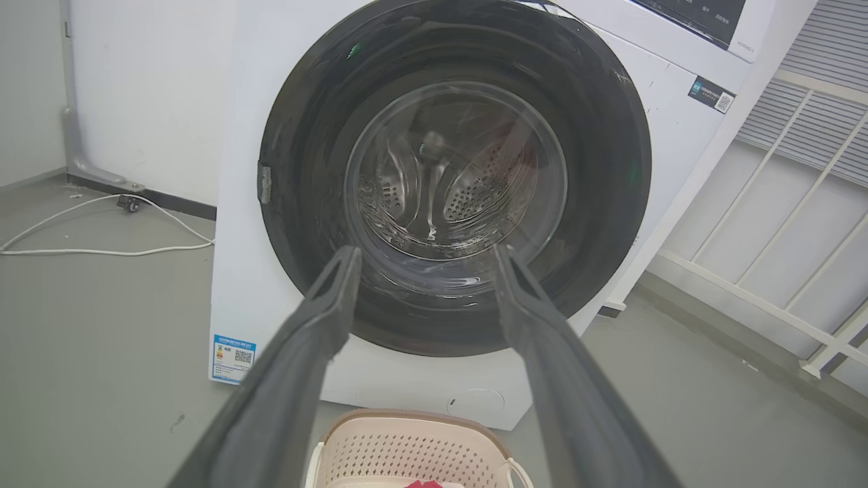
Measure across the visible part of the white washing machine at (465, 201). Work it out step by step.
Real size ~ 60.9 cm
Opposite edges: (220, 184), (660, 216)
Size in the image = sqrt((660 - 220)**2 + (216 - 184)**2) = 441 px
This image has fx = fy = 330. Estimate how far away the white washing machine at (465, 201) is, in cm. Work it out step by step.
Distance = focal length * real size / size in the image = 330 * 60.9 / 441 = 45.6 cm
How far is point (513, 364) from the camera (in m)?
0.610
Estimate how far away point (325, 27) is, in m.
0.355
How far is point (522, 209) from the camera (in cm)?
51.4
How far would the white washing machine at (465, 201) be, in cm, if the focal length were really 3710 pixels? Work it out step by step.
Distance = focal length * real size / size in the image = 3710 * 60.9 / 441 = 512.3 cm
